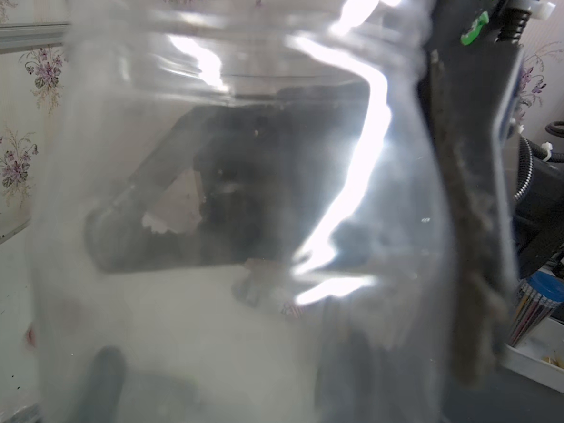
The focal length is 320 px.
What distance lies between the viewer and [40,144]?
0.669 m

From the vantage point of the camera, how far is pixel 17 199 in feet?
2.139

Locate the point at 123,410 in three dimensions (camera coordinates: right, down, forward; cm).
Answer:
(-3.2, 3.7, 6.4)

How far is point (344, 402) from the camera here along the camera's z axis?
0.244ft

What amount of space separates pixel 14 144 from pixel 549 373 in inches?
49.18

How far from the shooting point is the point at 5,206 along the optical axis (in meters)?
0.626

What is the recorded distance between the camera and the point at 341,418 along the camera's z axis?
7.3 cm

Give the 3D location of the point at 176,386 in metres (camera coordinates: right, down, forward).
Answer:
(-0.023, 0.035, 0.069)

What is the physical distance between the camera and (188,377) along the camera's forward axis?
0.229ft

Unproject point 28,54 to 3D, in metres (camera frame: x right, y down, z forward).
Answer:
(-0.513, -0.297, 0.566)

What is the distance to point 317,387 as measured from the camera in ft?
0.267

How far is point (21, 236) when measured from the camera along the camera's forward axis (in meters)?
0.638

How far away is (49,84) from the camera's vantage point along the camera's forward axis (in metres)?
0.640
